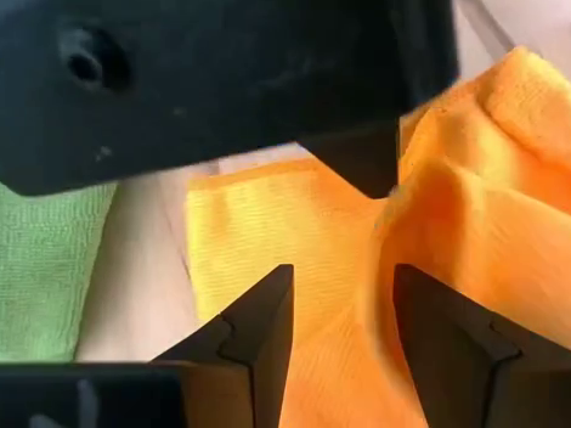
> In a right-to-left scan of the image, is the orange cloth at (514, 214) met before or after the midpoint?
before
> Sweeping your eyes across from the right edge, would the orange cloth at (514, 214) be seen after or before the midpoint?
before
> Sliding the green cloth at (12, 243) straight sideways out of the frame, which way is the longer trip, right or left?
right
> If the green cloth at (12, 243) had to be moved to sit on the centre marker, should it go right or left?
right
